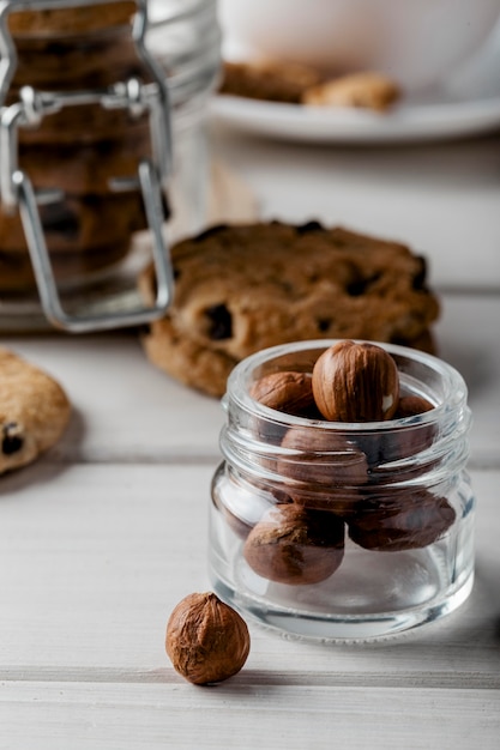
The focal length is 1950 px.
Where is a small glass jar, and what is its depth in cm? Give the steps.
Position in the image: (344, 506)
Opposite edges: (227, 599), (467, 407)
Size in the image = √((467 − 227)² + (599 − 407)²) = 307 px
True size ≈ 5.8 cm
Distance from the camera = focal length × true size / size in the image = 1950 × 5.8 / 307 = 36.8 cm
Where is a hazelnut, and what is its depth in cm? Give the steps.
Position in the image: (401, 521)
Opposite edges: (349, 531), (455, 512)
Size in the image = √((455 − 349)² + (531 − 512)²) = 108 px
True size ≈ 2.0 cm
Distance from the camera = focal length × true size / size in the image = 1950 × 2.0 / 108 = 36.1 cm
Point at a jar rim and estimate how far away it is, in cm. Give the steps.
Position in the image: (318, 346)
Opposite edges: (227, 385), (467, 389)
Size in the image = √((467 − 227)² + (389 − 385)²) = 240 px
True size ≈ 4.7 cm
Distance from the camera = focal length × true size / size in the image = 1950 × 4.7 / 240 = 38.2 cm
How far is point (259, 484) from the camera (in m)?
0.371
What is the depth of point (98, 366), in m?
0.489
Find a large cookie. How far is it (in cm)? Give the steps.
Position in the image: (284, 296)
Opposite edges: (150, 325), (423, 277)
Size in the image = √((423 − 150)² + (325 − 277)²) = 277 px
True size ≈ 6.7 cm
Distance from the camera = focal length × true size / size in the image = 1950 × 6.7 / 277 = 47.2 cm
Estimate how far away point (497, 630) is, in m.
0.372
